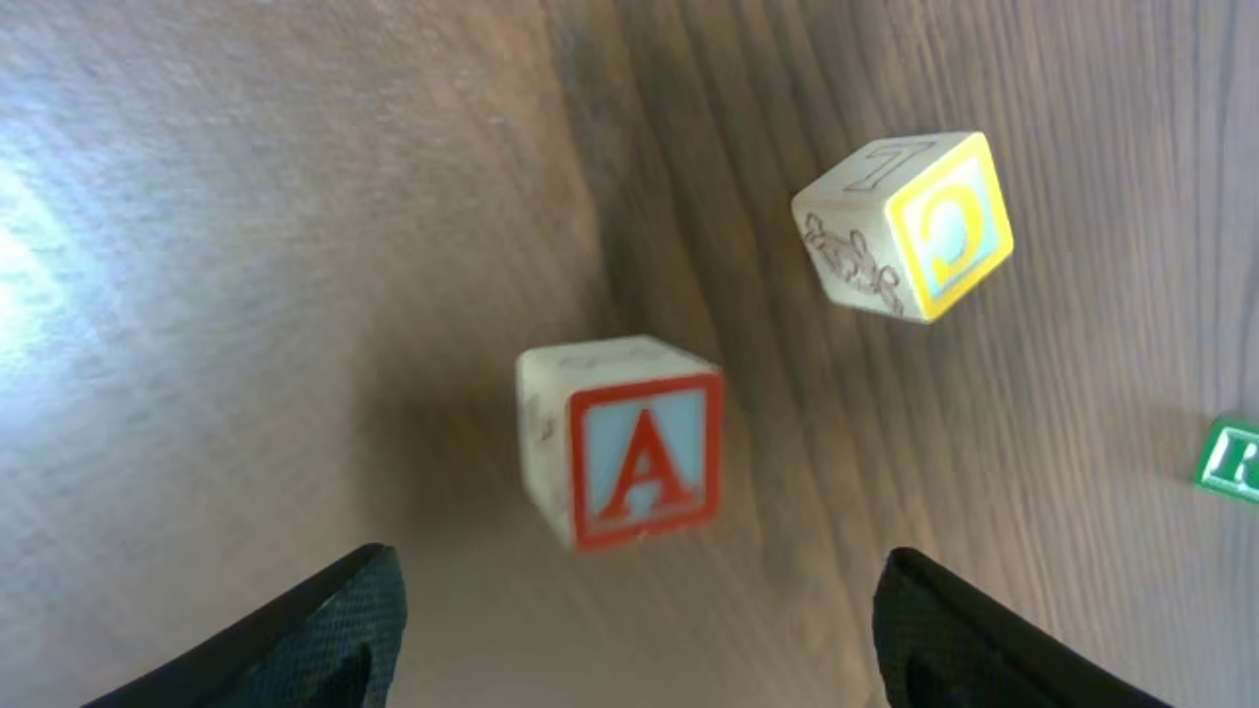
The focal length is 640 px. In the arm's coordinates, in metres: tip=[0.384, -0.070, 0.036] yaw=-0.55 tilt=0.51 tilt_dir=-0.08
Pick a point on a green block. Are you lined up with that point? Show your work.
Green block: at (1230, 453)
Where the gripper would land: (586, 530)
Gap right in the image ≈ 0.286 m
Gap up in the image ≈ -0.040 m (measured parallel to the ground, though from here the point appears above the landing spot)
Image right, in the arm's axes = (cos(yaw), sin(yaw)) = (cos(-0.55), sin(-0.55)) = (0.853, -0.523)
Image up, in the arm's axes = (-sin(yaw), cos(yaw)) = (0.523, 0.853)
Move = gap right · image right + gap up · image up = 0.286 · (0.853, -0.523) + (-0.040) · (0.523, 0.853) = (0.223, -0.184) m
Goal = tip + move = (0.384, -0.070) + (0.223, -0.184) = (0.607, -0.254) m
Length of the move = √(0.223² + (-0.184)²) = 0.289 m
Lined up (within 0.02 m)? 0.289 ≥ 0.02, so no
